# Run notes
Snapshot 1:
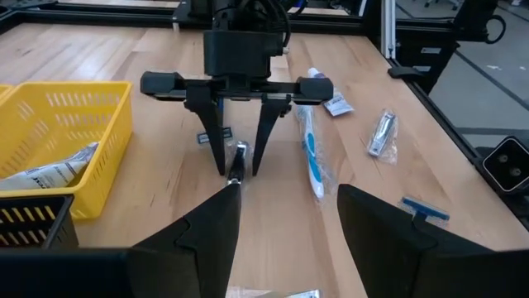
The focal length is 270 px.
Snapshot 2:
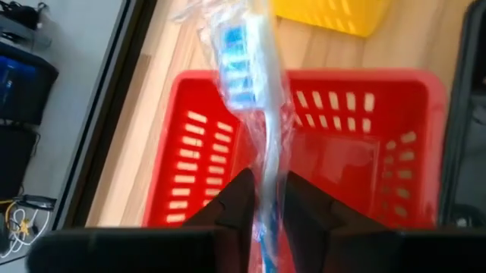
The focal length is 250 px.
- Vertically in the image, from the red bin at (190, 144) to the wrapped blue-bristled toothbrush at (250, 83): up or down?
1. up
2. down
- 1
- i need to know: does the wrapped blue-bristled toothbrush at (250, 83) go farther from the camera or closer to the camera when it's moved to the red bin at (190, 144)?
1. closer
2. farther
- 2
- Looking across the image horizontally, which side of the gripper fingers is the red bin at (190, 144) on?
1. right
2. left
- 2
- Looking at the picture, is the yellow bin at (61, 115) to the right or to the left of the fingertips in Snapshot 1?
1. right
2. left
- 2
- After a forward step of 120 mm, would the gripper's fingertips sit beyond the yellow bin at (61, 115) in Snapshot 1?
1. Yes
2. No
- 2
